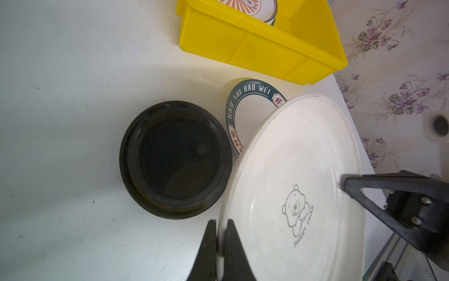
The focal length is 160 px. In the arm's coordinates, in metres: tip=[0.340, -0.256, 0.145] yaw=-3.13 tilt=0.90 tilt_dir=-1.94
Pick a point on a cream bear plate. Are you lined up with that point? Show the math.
Cream bear plate: pixel (300, 221)
Going straight down, the gripper lands at: (180, 215)
Gap right in the image ≈ 0.092 m
Gap up in the image ≈ -0.003 m
Image right, in the arm's axes = (cos(yaw), sin(yaw)) = (cos(-3.13), sin(-3.13)) = (-1.000, -0.012)
Image up, in the arm's axes = (-sin(yaw), cos(yaw)) = (0.012, -1.000)
Move = gap right × image right + gap up × image up = 0.092 × (-1.000, -0.012) + (-0.003) × (0.012, -1.000) = (-0.092, 0.002) m
Target = tip + move = (0.340, -0.256) + (-0.092, 0.002) = (0.248, -0.254) m
Length of the move = √((-0.092)² + 0.002²) = 0.092 m
Lined up (within 0.02 m)? 0.092 ≥ 0.02, so no
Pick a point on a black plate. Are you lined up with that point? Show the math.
Black plate: pixel (176, 154)
Going straight down, the gripper lands at: (180, 215)
Gap right in the image ≈ -0.009 m
Gap up in the image ≈ 0.073 m
Image right, in the arm's axes = (cos(yaw), sin(yaw)) = (cos(-3.13), sin(-3.13)) = (-1.000, -0.012)
Image up, in the arm's axes = (-sin(yaw), cos(yaw)) = (0.012, -1.000)
Move = gap right × image right + gap up × image up = -0.009 × (-1.000, -0.012) + 0.073 × (0.012, -1.000) = (0.010, -0.073) m
Target = tip + move = (0.340, -0.256) + (0.010, -0.073) = (0.350, -0.329) m
Length of the move = √(0.010² + (-0.073)²) = 0.074 m
Lined up (within 0.02 m)? 0.074 ≥ 0.02, so no
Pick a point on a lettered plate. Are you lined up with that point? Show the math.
Lettered plate: pixel (255, 98)
Going straight down, the gripper lands at: (180, 215)
Gap right in the image ≈ 0.136 m
Gap up in the image ≈ 0.195 m
Image right, in the arm's axes = (cos(yaw), sin(yaw)) = (cos(-3.13), sin(-3.13)) = (-1.000, -0.012)
Image up, in the arm's axes = (-sin(yaw), cos(yaw)) = (0.012, -1.000)
Move = gap right × image right + gap up × image up = 0.136 × (-1.000, -0.012) + 0.195 × (0.012, -1.000) = (-0.134, -0.197) m
Target = tip + move = (0.340, -0.256) + (-0.134, -0.197) = (0.206, -0.453) m
Length of the move = √((-0.134)² + (-0.197)²) = 0.238 m
Lined up (within 0.02 m)? 0.238 ≥ 0.02, so no
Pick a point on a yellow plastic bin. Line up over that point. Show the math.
Yellow plastic bin: pixel (295, 51)
Going straight down, the gripper lands at: (180, 215)
Gap right in the image ≈ 0.179 m
Gap up in the image ≈ 0.258 m
Image right, in the arm's axes = (cos(yaw), sin(yaw)) = (cos(-3.13), sin(-3.13)) = (-1.000, -0.012)
Image up, in the arm's axes = (-sin(yaw), cos(yaw)) = (0.012, -1.000)
Move = gap right × image right + gap up × image up = 0.179 × (-1.000, -0.012) + 0.258 × (0.012, -1.000) = (-0.176, -0.260) m
Target = tip + move = (0.340, -0.256) + (-0.176, -0.260) = (0.164, -0.516) m
Length of the move = √((-0.176)² + (-0.260)²) = 0.314 m
Lined up to begin with (within 0.02 m)? 0.314 ≥ 0.02, so no
